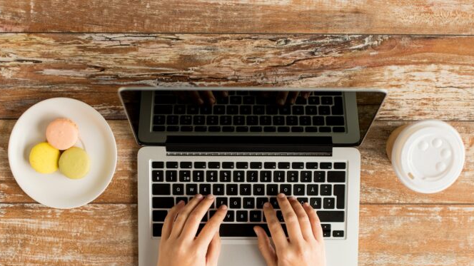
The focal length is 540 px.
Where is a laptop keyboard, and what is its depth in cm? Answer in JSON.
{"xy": [250, 191], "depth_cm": 78.4}
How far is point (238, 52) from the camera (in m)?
0.794
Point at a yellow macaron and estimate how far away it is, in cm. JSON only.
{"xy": [74, 162], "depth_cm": 76.3}
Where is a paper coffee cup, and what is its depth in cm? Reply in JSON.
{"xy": [426, 155], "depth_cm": 74.6}
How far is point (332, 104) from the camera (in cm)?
70.7
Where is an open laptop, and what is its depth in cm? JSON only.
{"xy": [250, 173], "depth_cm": 78.3}
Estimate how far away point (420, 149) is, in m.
0.747
